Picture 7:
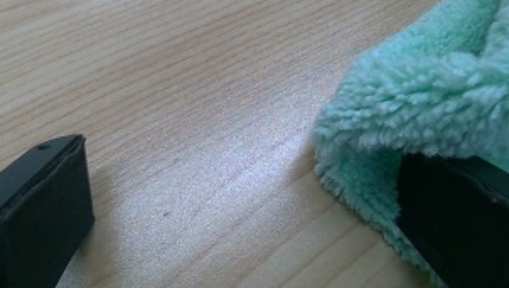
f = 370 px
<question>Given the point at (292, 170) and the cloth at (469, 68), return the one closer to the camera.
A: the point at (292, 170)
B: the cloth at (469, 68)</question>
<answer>B</answer>
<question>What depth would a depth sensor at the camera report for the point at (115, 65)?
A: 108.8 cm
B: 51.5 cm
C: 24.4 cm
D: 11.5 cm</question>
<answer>D</answer>
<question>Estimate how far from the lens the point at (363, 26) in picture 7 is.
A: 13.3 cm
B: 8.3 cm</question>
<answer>A</answer>
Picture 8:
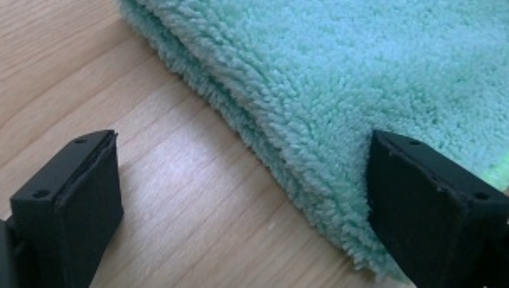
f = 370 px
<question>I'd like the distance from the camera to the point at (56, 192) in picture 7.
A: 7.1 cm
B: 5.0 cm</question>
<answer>A</answer>
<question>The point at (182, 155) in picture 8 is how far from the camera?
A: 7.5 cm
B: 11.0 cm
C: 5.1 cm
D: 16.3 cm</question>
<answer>B</answer>
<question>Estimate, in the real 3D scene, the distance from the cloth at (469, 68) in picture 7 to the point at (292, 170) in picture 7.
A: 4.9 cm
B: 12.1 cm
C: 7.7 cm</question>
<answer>A</answer>
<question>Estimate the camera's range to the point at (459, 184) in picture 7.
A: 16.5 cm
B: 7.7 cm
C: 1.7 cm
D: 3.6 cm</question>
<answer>B</answer>
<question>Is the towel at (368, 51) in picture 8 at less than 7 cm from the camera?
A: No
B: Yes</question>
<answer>A</answer>
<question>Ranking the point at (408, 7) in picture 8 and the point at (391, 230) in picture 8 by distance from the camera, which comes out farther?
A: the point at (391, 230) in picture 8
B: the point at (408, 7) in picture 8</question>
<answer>B</answer>
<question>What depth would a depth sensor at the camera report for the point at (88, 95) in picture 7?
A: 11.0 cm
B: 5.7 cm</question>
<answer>A</answer>
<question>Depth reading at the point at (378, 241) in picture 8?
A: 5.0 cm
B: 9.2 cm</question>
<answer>B</answer>
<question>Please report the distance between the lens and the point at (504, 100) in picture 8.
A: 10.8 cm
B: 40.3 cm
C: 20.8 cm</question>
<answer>A</answer>
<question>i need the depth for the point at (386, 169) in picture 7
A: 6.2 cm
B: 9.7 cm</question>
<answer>B</answer>
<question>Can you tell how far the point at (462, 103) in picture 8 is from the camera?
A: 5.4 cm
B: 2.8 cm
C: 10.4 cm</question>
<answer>C</answer>
